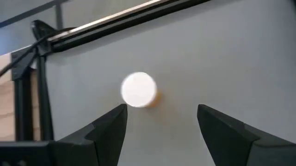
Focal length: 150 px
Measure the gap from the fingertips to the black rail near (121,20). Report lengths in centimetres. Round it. ~22 centimeters
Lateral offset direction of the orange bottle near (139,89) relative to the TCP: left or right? Left
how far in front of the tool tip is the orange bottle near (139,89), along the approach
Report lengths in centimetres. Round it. ~8 centimeters
